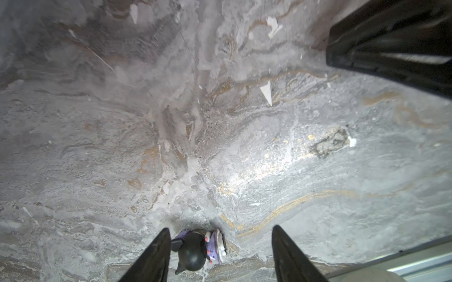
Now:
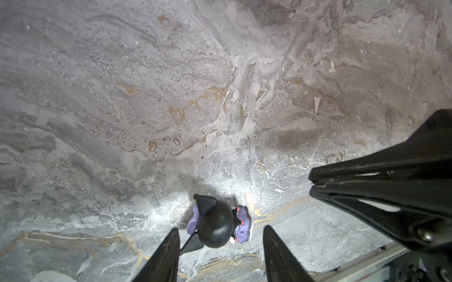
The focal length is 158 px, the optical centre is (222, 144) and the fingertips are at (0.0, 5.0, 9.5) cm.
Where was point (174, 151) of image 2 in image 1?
[148, 207]
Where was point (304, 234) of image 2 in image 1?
[311, 233]
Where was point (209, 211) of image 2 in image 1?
[179, 248]
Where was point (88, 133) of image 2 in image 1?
[101, 215]
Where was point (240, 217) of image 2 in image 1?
[208, 246]
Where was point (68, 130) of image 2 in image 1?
[93, 217]
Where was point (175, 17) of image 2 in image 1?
[91, 119]
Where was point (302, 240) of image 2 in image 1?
[310, 238]
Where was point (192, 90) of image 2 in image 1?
[134, 161]
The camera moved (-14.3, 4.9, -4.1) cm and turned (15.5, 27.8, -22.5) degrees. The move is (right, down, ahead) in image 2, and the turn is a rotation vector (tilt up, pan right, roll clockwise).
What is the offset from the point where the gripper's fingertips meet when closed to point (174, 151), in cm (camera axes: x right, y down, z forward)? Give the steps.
Same point in image 1: (148, 207)
Lens distortion: small
Without the rotation = (148, 207) rotated by (-15.5, -27.8, 22.5) degrees = (-77, 238)
Parallax in x = -77 - 174 = -251 px
Pixels from centre = -77 - 222 = -299 px
Depth = (focal length · move right - pixels from centre · move ahead) / parallax = (158 · (-14.3) - (-299) · (-4.1)) / (-251) = (-2259.4 - 1225.9) / (-251) = -3485.3 / (-251) = 13.9 cm
Right of the camera = (x - centre x) · depth / focal length = (174 - 222) · 13.9 / 158 = -4.2 cm
Down from the camera = (y - centre y) · depth / focal length = (151 - 144) · 13.9 / 158 = 0.6 cm
From the fingertips = (right, down, depth) - fingertips = (-4.2, 0.6, 13.9) - (0.0, 5.0, 9.5) = (-4.2, -4.4, 4.4) cm
Between the fingers? no
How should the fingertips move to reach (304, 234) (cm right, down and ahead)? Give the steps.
Same point in image 1: (311, 233)
Lens distortion: small
Without the rotation = (311, 233) rotated by (-15.5, -27.8, 22.5) degrees = (184, 305)
Parallax in x = 184 - 304 = -120 px
Pixels from centre = 184 - 222 = -38 px
Depth = (focal length · move right - pixels from centre · move ahead) / parallax = (158 · (-14.3) - (-38) · (-4.1)) / (-120) = (-2259.4 - 155.8) / (-120) = -2415.2 / (-120) = 20.1 cm
Right of the camera ≈ 10.5 cm
Down from the camera ≈ 10.7 cm
From the fingertips = (right, down, depth) - fingertips = (10.5, 10.7, 20.1) - (0.0, 5.0, 9.5) = (10.5, 5.7, 10.6) cm
Between the fingers? no
